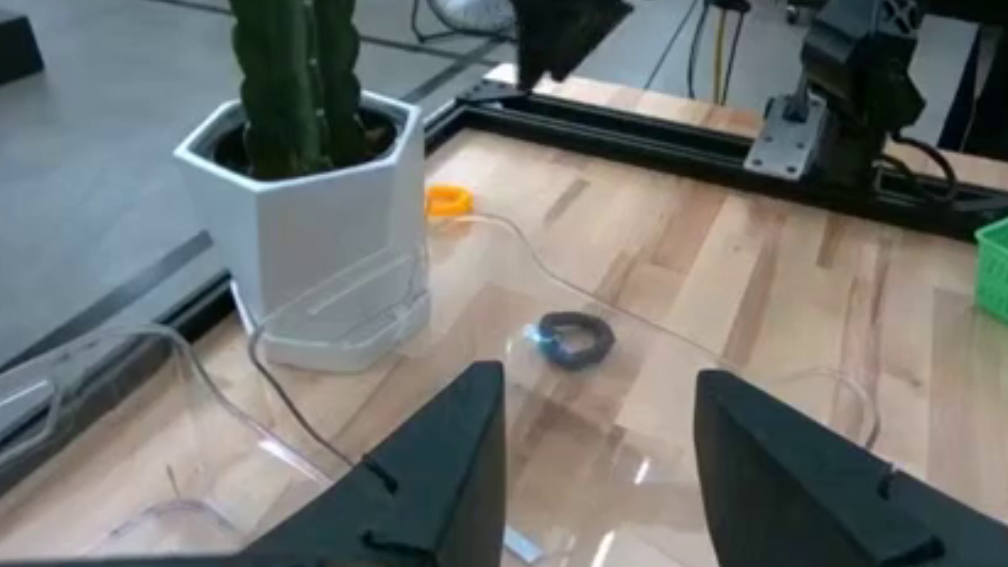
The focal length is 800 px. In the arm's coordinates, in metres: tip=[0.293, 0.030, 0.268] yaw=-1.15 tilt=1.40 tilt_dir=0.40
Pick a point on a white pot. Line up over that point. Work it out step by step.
White pot: at (317, 234)
Where the gripper would land: below the picture
Error right in the picture ≈ -0.121 m
Error up in the picture ≈ 0.305 m
Picture right, in the arm's axes = (cos(yaw), sin(yaw)) = (cos(-1.15), sin(-1.15)) = (0.408, -0.913)
Picture up, in the arm's axes = (-sin(yaw), cos(yaw)) = (0.913, 0.408)
Move = error right × picture right + error up × picture up = -0.121 × (0.408, -0.913) + 0.305 × (0.913, 0.408) = (0.229, 0.235) m
Goal = tip + move = (0.293, 0.030) + (0.229, 0.235) = (0.522, 0.265) m
Length of the move = √(0.229² + 0.235²) = 0.328 m
Lined up already (within 0.02 m)? 0.328 ≥ 0.02, so no
